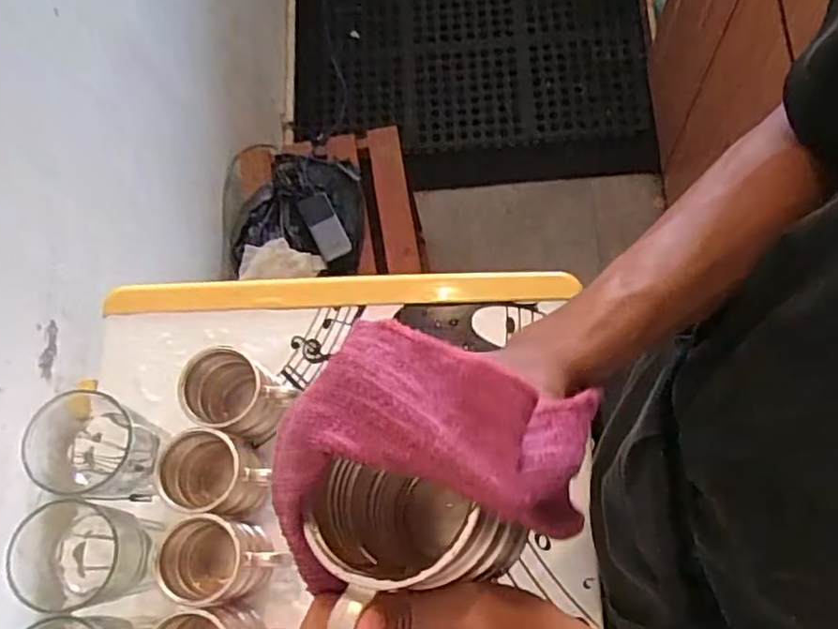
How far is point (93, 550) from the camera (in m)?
0.51
